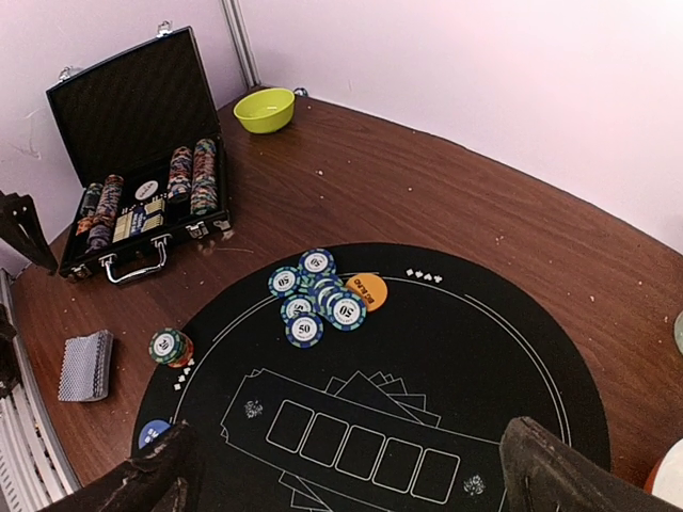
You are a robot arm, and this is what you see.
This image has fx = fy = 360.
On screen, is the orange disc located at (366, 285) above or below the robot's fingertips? The orange disc located at (366, 285) appears above the robot's fingertips in the photo.
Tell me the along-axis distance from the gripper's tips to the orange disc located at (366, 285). Estimated 0.29 m.
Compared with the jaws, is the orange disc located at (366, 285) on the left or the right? Hmm, right.
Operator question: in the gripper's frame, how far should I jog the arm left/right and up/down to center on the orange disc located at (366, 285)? The gripper should go 0.02 m right and 0.10 m down.
